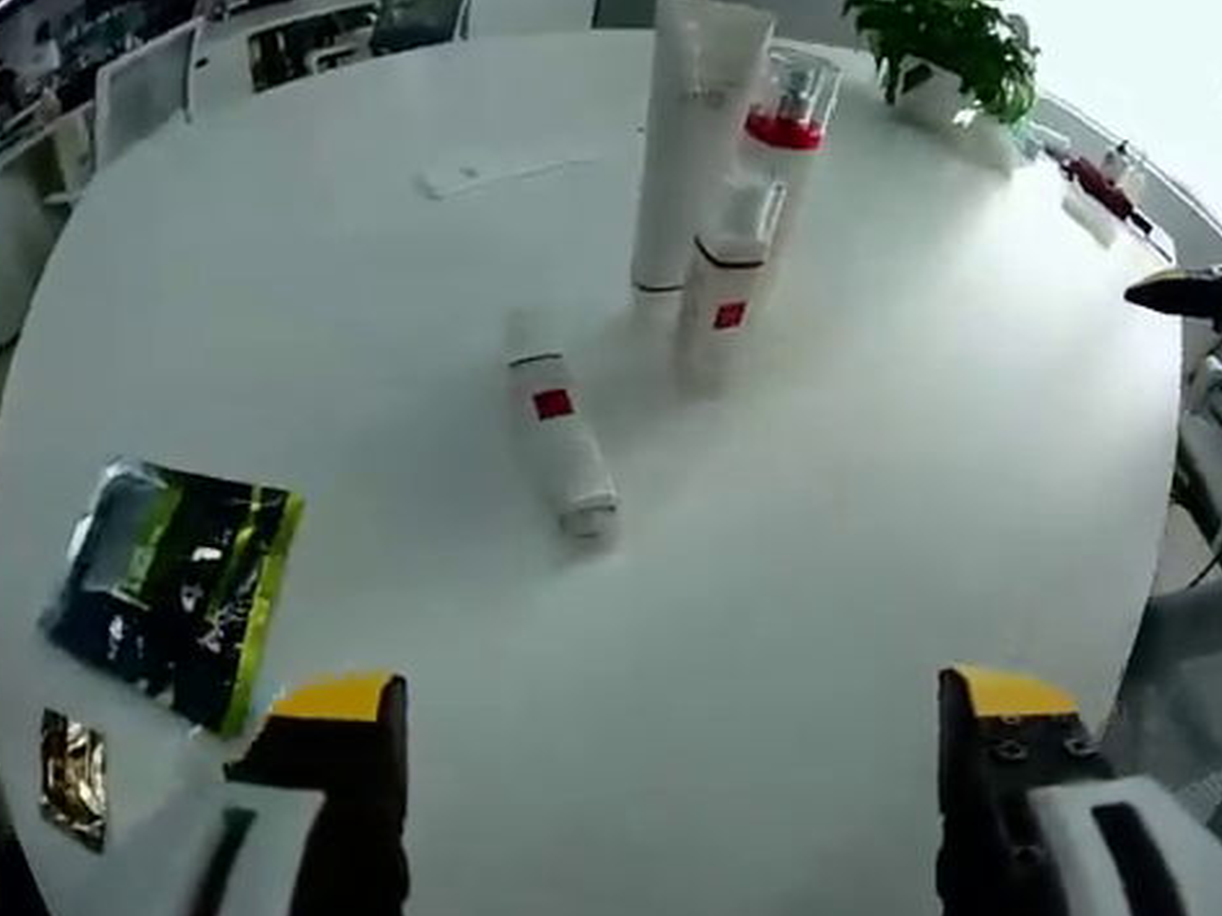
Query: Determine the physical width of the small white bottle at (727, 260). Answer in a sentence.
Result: The small white bottle at (727, 260) is approximately 3.1 cm in width.
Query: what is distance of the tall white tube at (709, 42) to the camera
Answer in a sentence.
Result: From the lens, the tall white tube at (709, 42) is about 19.0 cm away.
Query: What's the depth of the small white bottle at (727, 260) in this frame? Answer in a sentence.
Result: The small white bottle at (727, 260) lies at roughly 23.1 cm from the camera.
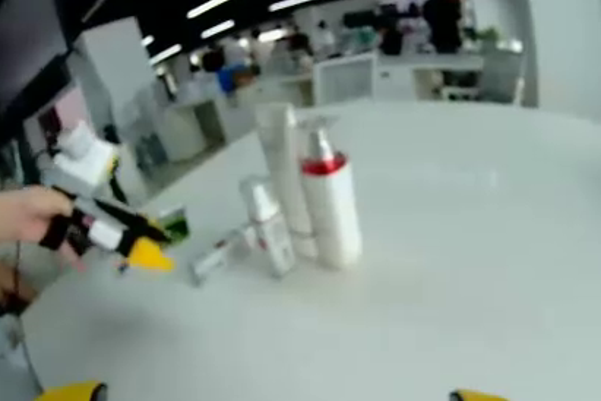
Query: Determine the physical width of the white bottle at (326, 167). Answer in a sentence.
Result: The white bottle at (326, 167) is approximately 4.9 cm in width.
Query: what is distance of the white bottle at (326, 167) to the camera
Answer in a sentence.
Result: From the lens, the white bottle at (326, 167) is about 27.8 cm away.
